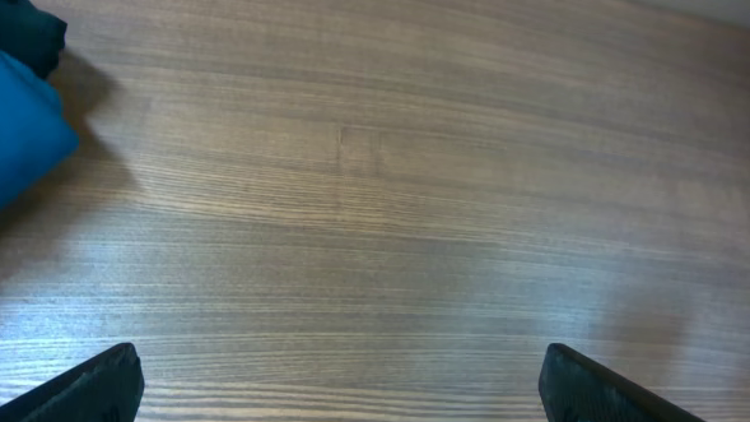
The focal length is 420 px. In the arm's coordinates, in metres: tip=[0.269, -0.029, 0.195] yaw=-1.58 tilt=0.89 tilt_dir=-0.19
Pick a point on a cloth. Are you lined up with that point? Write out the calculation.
Cloth: pixel (22, 31)
Where the gripper would land if lowered straight down: (274, 386)
Offset right in the picture ≈ -0.187 m
Offset up in the picture ≈ 0.210 m
Picture right, in the arm's axes = (cos(yaw), sin(yaw)) = (cos(-1.58), sin(-1.58)) = (-0.009, -1.000)
Picture up, in the arm's axes = (-sin(yaw), cos(yaw)) = (1.000, -0.009)
Move = offset right * picture right + offset up * picture up = -0.187 * (-0.009, -1.000) + 0.210 * (1.000, -0.009) = (0.212, 0.185) m
New position = tip + move = (0.269, -0.029) + (0.212, 0.185) = (0.481, 0.156) m
Length of the move = sqrt(0.212^2 + 0.185^2) = 0.281 m
Lined up (within 0.02 m)? 0.281 >= 0.02, so no
